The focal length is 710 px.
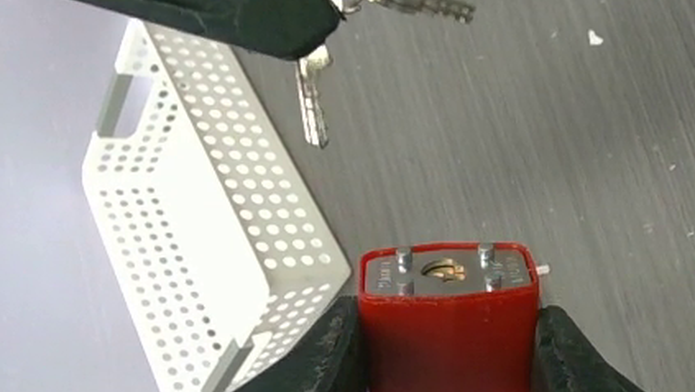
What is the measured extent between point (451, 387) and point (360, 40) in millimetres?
424

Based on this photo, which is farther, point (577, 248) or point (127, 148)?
point (127, 148)

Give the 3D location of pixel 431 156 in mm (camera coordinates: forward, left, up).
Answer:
(473, -57, 26)

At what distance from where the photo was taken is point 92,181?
29.31 inches

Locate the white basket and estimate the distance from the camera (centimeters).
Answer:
(199, 235), 73.1 centimeters

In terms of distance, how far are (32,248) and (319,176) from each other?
1.027 feet

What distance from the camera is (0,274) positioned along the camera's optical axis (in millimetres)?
689

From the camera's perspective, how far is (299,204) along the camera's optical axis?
56.4cm

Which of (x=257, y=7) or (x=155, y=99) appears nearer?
(x=257, y=7)

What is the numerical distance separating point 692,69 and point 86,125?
0.634m

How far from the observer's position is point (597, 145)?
0.370 m

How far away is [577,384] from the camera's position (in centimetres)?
9.3

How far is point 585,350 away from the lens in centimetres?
10.8

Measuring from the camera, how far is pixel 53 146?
76.3cm

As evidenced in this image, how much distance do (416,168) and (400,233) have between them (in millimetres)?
49

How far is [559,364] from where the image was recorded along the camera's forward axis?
10.1 centimetres

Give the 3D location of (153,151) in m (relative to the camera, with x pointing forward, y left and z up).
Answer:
(0.756, 0.191, 0.043)

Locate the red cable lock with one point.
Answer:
(447,341)

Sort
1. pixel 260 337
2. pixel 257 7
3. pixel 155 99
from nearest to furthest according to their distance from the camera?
pixel 257 7
pixel 260 337
pixel 155 99
